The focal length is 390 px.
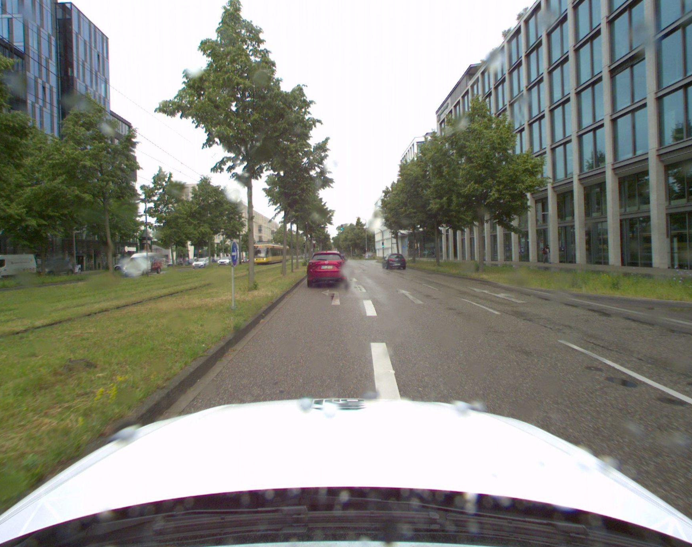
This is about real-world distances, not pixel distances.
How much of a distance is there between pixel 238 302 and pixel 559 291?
10756 mm

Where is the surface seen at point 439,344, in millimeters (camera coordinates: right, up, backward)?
(1551, -1157, -6624)

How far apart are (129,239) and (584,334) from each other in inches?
1801

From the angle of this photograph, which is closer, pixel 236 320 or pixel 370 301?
pixel 236 320

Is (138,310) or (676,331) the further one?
(138,310)

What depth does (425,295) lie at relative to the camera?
14.0 m

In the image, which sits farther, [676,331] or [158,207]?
[158,207]

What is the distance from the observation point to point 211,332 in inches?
262

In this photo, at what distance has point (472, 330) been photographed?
306 inches

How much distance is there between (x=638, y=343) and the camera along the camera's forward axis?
6.51 m

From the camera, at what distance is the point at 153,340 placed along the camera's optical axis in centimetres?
621

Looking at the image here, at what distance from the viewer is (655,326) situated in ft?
26.2

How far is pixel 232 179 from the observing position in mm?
13872

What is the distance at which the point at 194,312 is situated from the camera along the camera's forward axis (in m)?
9.27

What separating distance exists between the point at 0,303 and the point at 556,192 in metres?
39.4

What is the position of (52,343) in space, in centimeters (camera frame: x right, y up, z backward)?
(-502, -117, -638)

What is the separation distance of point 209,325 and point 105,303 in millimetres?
7256

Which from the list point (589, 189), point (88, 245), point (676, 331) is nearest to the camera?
point (676, 331)

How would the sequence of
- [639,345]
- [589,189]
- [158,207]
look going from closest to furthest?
[639,345] < [158,207] < [589,189]

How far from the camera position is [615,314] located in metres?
9.25

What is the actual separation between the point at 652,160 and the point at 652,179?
1.18 meters

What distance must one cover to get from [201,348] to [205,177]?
1630 inches

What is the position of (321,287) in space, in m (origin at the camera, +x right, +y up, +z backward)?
(-1.20, -0.60, -17.58)
